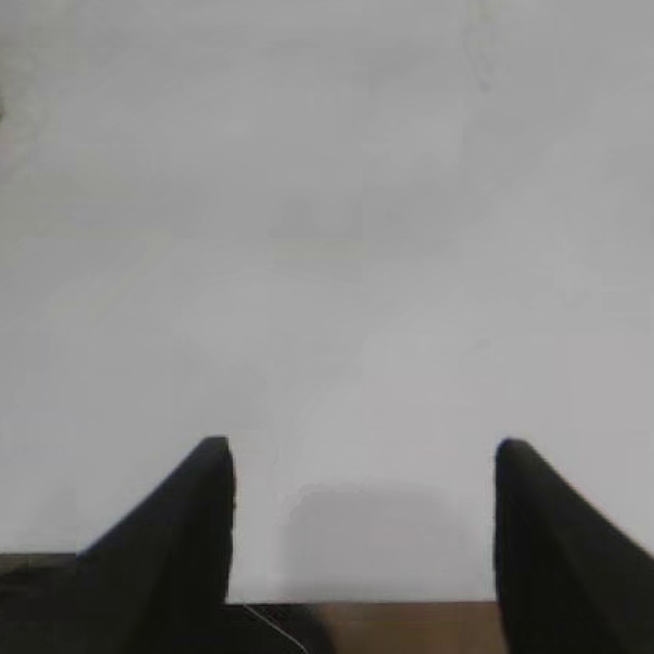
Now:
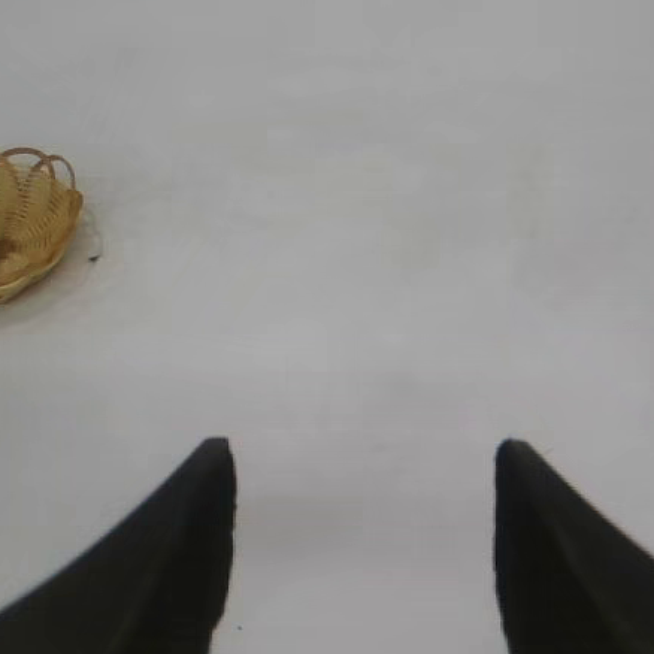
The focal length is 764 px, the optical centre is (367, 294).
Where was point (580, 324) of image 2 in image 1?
[518, 195]
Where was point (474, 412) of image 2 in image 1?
[409, 299]
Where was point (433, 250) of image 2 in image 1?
[371, 103]
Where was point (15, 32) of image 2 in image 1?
out of view
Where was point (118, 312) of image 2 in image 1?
[35, 189]
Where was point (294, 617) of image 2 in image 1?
[248, 505]
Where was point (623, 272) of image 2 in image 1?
[568, 129]
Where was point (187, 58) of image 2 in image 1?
out of view
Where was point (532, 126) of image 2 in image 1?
out of view
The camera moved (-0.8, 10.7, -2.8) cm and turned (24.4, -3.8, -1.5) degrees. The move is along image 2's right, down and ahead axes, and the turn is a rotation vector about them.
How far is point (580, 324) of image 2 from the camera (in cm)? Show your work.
Match in image 1: (518, 195)
Lens distortion: small
With the camera's turn undone = (518, 195) rotated by (-24.4, 3.8, 1.5) degrees = (577, 534)
Disparity in y = 534 − 324 = 210 px
Pixels from centre = 534 − 294 = 240 px
Depth = (focal length × move down − pixels from centre × move ahead) / disparity = (764 × 10.7 − 240 × (-2.8)) / 210 = (8174.8 − (-672)) / 210 = 8846.8 / 210 = 42.1 cm
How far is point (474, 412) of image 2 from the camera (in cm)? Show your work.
Match in image 1: (409, 299)
Lens distortion: small
With the camera's turn undone = (409, 299) rotated by (-24.4, 3.8, 1.5) degrees = (463, 650)
Disparity in y = 650 − 412 = 238 px
Pixels from centre = 650 − 294 = 356 px
Depth = (focal length × move down − pixels from centre × move ahead) / disparity = (764 × 10.7 − 356 × (-2.8)) / 238 = (8174.8 − (-996.8)) / 238 = 9171.6 / 238 = 38.5 cm
